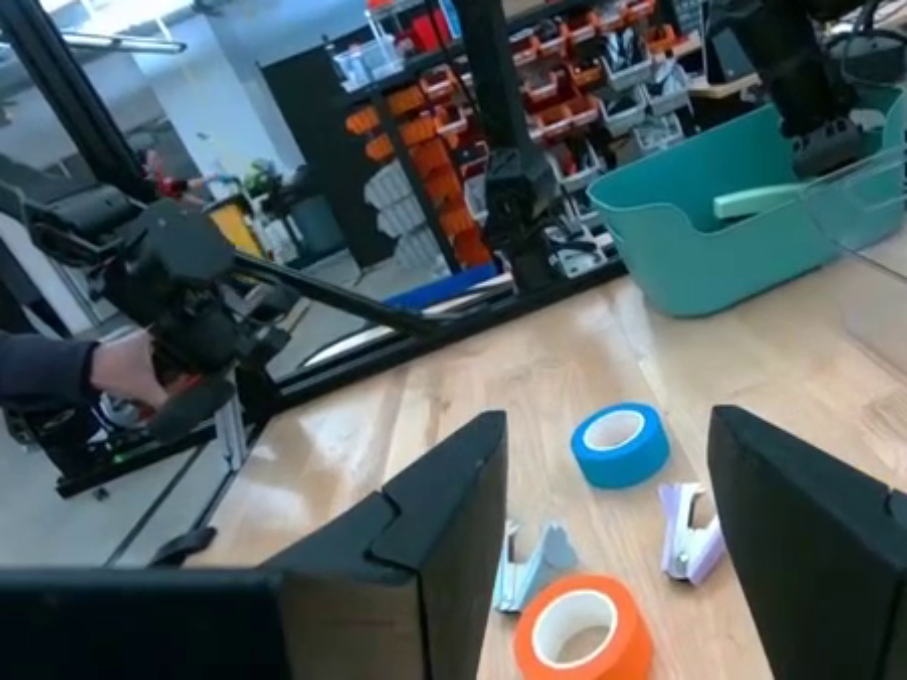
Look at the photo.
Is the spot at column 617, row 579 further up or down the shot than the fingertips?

Down

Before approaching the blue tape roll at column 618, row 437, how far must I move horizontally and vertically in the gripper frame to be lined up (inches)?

Right: 1.6 in, down: 7.0 in

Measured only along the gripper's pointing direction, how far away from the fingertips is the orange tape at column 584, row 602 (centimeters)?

~15.7 cm

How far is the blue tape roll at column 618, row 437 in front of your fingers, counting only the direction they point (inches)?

~11.9 in

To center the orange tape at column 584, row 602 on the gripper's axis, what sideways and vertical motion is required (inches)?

Right: 0.3 in, down: 7.3 in

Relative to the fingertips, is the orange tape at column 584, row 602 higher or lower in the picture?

Lower

